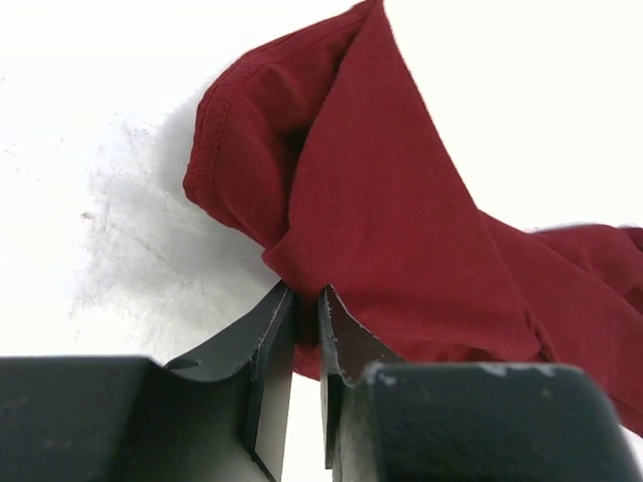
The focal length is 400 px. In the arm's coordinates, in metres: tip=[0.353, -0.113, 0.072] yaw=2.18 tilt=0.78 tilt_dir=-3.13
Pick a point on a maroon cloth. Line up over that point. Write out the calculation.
Maroon cloth: at (402, 201)
Where the gripper would land: (300, 286)
Error right in the picture: about 0.071 m
Error up in the picture: about 0.025 m
Picture right, in the arm's axes = (cos(yaw), sin(yaw)) = (cos(2.18), sin(2.18)) = (-0.572, 0.820)
Picture up, in the arm's axes = (-sin(yaw), cos(yaw)) = (-0.820, -0.572)
Move = error right * picture right + error up * picture up = 0.071 * (-0.572, 0.820) + 0.025 * (-0.820, -0.572) = (-0.061, 0.044) m
Goal = tip + move = (0.353, -0.113) + (-0.061, 0.044) = (0.292, -0.069) m
Length of the move = sqrt((-0.061)^2 + 0.044^2) = 0.075 m
Lined up before moving (within 0.02 m)? 0.075 >= 0.02, so no
